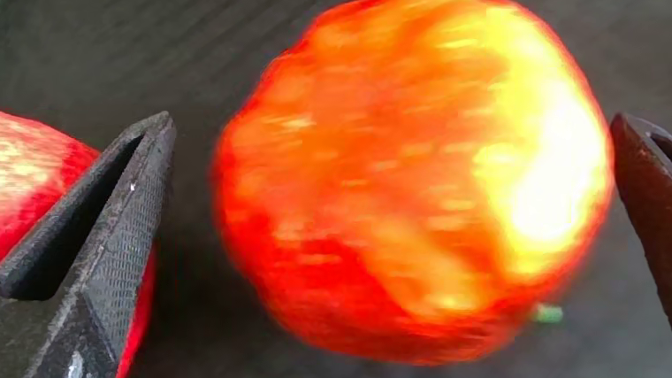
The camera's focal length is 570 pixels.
Q: What's the camera's distance to the spot at x=281, y=224 (inches)?
A: 4.0in
Q: Give me the direct distance from the spot at x=281, y=224 to the spot at x=489, y=237. (in inches)
A: 1.4in
Q: How far away from the viewer does the spot at x=489, y=237 sit (inches)?
A: 3.5in
Q: What distance is the spot at x=490, y=317 from the camera at (inches)?
A: 3.7in
Q: Guess how far the spot at x=255, y=208 is from the lens. (in inches)
A: 4.2in
